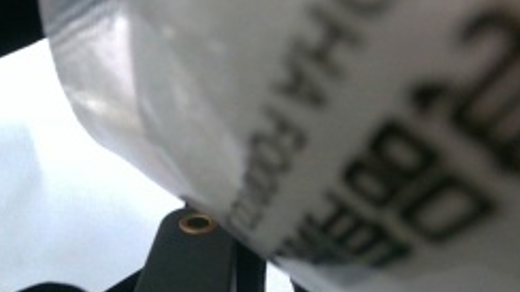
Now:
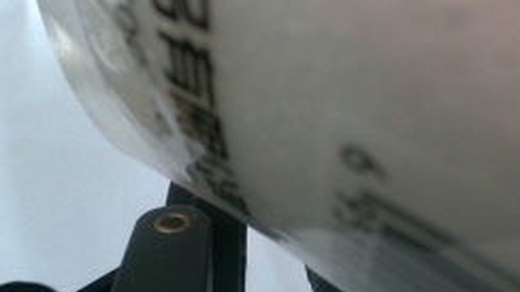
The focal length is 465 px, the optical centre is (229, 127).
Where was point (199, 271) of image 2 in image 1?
on the gripper
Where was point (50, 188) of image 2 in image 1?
out of view
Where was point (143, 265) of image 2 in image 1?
on the gripper
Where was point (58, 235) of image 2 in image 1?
out of view
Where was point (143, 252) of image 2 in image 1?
on the gripper
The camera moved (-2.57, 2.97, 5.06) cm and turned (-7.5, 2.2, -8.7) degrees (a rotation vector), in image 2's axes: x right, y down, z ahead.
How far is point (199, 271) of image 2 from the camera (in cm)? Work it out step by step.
Match in image 1: it moves with the camera, so can't triangulate
Depth by eye ≈ 6.6 cm
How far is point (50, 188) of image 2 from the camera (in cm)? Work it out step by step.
Match in image 1: out of view, so can't triangulate
Depth by eye ≈ 18.0 cm
